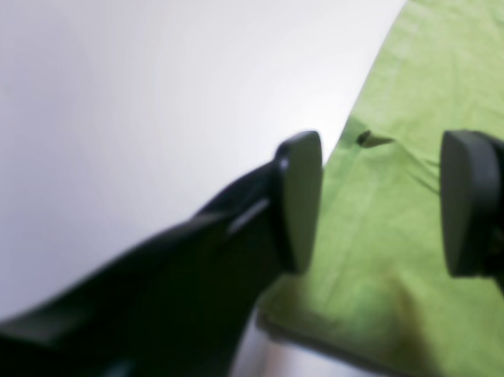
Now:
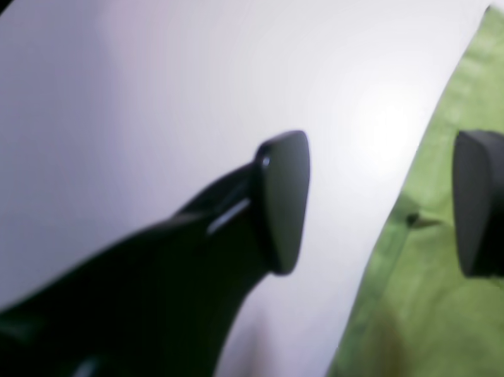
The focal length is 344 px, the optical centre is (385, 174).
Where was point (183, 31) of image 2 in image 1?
out of view
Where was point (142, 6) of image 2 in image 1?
out of view
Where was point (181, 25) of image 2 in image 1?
out of view
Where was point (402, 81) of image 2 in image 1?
hidden
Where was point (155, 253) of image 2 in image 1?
on the gripper
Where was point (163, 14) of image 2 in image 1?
out of view
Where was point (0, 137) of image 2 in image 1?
out of view
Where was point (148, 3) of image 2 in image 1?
out of view
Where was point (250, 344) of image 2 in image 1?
out of view
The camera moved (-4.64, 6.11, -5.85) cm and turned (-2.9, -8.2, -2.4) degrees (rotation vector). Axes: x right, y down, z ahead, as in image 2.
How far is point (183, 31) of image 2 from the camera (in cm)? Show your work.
Match in image 1: out of view, so can't triangulate
Depth ~ 26.9 cm
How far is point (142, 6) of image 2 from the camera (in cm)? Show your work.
Match in image 1: out of view, so can't triangulate
Depth ~ 27.6 cm
